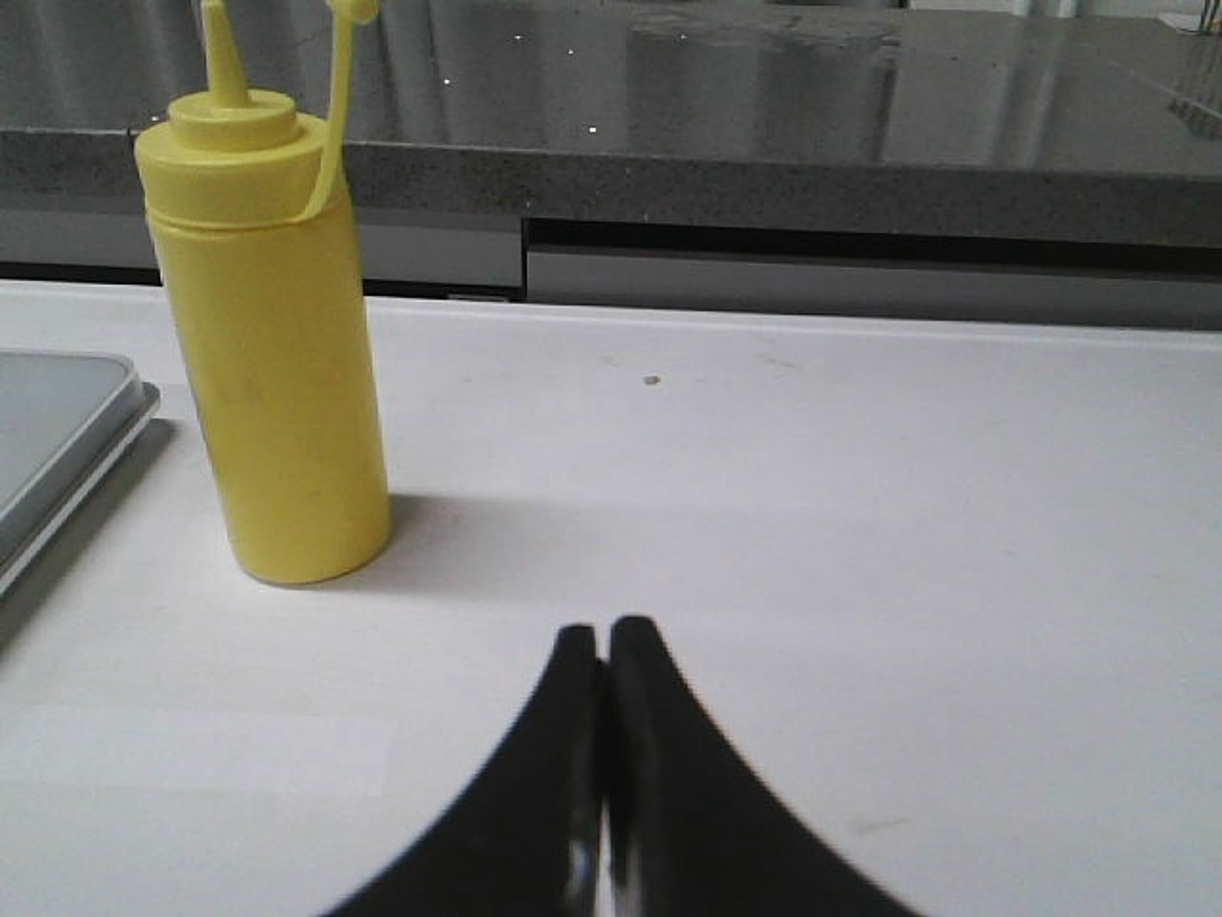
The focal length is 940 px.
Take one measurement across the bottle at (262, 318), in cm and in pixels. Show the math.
True size ~ 17.5 cm
Edge pixels: (257, 91), (269, 582)
Apparent size = sqrt((269 - 257)**2 + (582 - 91)**2) = 491 px
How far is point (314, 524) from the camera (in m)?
0.347
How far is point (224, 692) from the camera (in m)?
0.317
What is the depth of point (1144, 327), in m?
0.577
